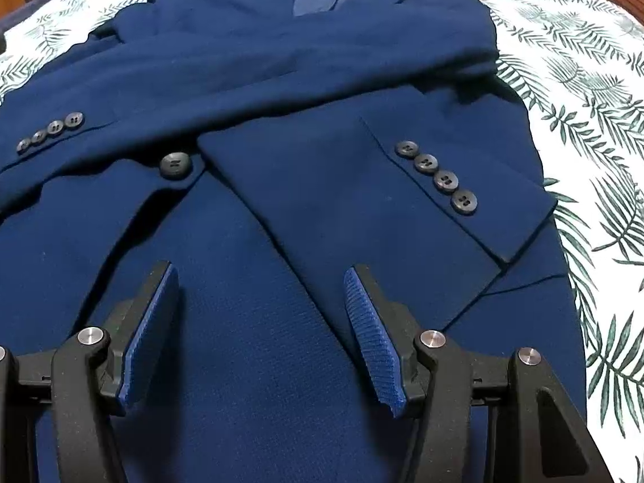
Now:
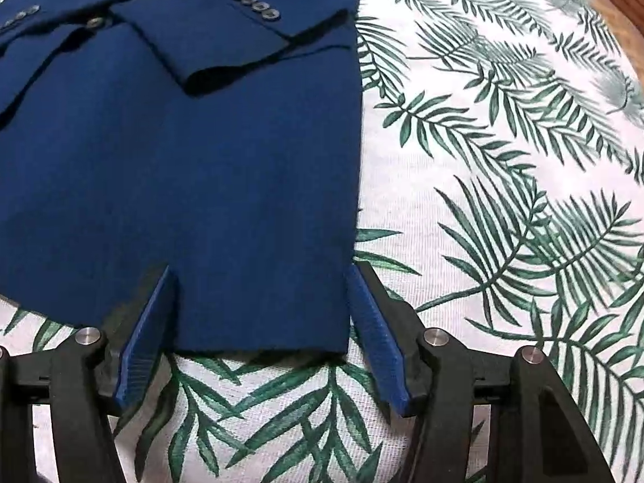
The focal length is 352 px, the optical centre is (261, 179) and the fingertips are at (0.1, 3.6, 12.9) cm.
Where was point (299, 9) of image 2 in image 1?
[486, 181]
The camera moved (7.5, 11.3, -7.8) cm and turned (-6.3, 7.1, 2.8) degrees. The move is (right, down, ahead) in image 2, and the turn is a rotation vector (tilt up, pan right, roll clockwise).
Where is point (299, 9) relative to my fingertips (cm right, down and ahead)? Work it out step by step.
In image 1: (486, 181)
Lens distortion: too large to triangulate
Depth by eye ≈ 25.5 cm
Right of the camera ≈ 3.0 cm
Down from the camera ≈ -13.5 cm
From the fingertips = (right, down, depth) − fingertips = (3.0, -13.5, 25.5) − (0.1, 3.6, 12.9) = (2.9, -17.1, 12.6) cm
Would the fingertips close on that exact spot? no
